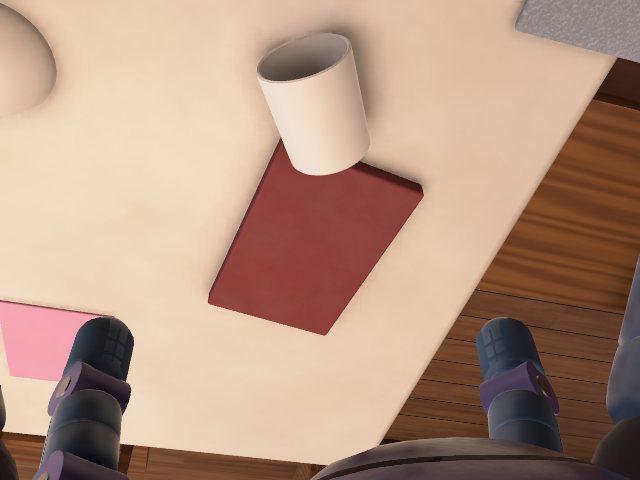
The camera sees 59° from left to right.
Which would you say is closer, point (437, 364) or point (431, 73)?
point (431, 73)

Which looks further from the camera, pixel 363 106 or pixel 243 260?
pixel 243 260

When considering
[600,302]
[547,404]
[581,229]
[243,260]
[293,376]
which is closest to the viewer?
[547,404]

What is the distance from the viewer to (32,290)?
77.7 centimetres

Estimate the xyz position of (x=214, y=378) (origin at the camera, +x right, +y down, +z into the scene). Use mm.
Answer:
(-173, 227, 920)

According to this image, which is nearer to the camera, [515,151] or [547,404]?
[547,404]

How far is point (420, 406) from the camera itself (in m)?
2.344

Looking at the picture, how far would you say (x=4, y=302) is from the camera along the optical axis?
786 millimetres

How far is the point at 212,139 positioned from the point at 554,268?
0.861 metres

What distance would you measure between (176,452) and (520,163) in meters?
2.346

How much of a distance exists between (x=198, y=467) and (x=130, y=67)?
2.454 metres

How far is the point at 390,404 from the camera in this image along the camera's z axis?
3.216 ft

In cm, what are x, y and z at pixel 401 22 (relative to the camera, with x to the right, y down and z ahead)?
(7.9, -21.2, 54.5)

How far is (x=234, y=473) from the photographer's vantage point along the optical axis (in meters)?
2.692

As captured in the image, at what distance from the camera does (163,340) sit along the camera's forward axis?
853 mm

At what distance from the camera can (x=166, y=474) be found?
2.685 meters

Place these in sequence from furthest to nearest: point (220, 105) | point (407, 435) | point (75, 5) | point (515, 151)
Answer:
1. point (407, 435)
2. point (515, 151)
3. point (220, 105)
4. point (75, 5)

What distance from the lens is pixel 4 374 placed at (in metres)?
0.901

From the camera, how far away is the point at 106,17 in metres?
0.536

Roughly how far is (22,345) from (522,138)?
0.762 m

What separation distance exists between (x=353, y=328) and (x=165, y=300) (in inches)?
10.95

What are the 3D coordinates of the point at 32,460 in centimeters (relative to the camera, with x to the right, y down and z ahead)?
(-85.4, 65.5, 166.5)

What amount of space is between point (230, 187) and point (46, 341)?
410mm
